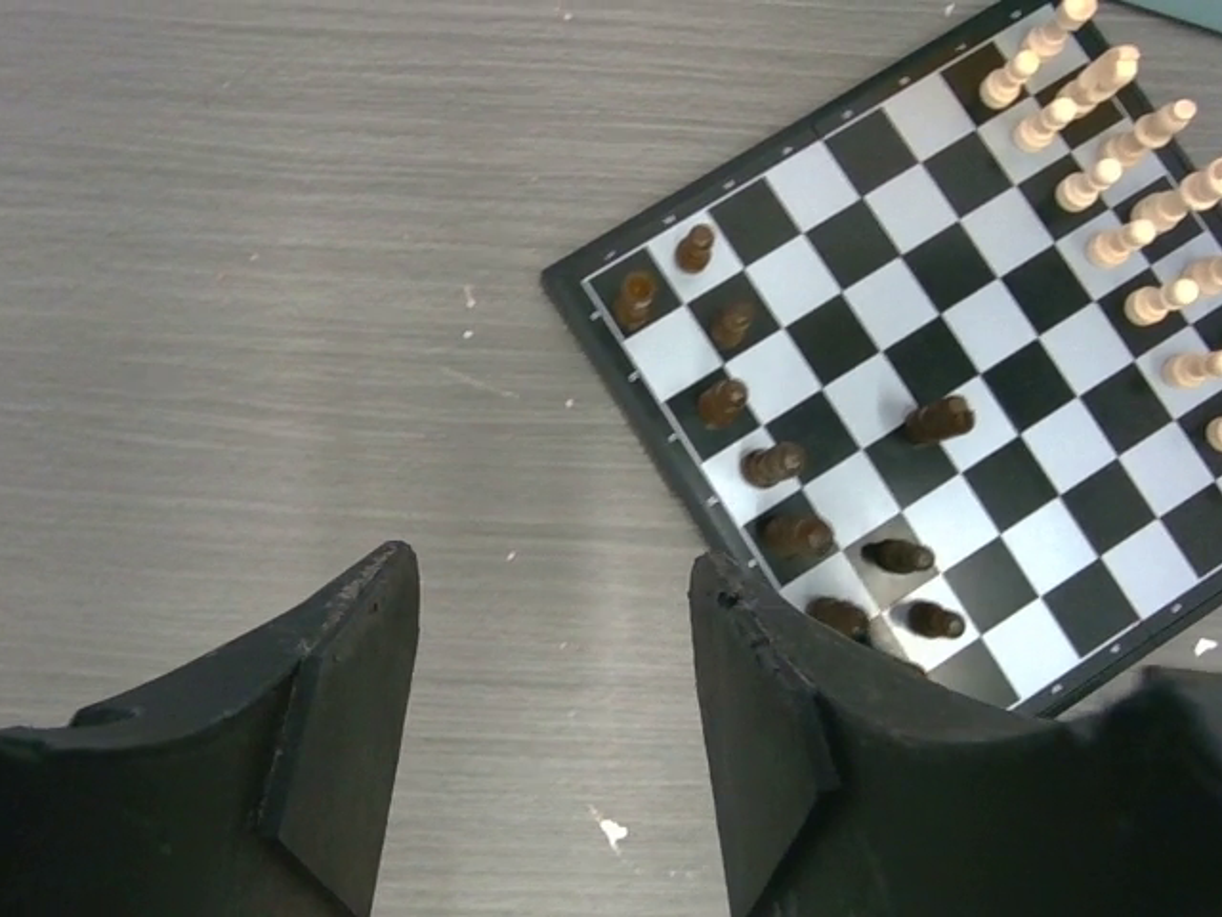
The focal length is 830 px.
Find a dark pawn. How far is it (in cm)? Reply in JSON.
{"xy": [938, 421], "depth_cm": 33.3}
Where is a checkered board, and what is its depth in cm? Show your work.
Position in the image: (900, 243)
Endpoints: (801, 122), (1150, 649)
Size in pixels = √((1150 − 801)² + (649 − 122)²) = 632 px
Real size ≈ 27.7 cm
Distance from the camera = focal length × real size / size in pixels = 830 × 27.7 / 632 = 36.4 cm
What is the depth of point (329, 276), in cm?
37.8
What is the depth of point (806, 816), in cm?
7.7
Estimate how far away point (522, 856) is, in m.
0.355
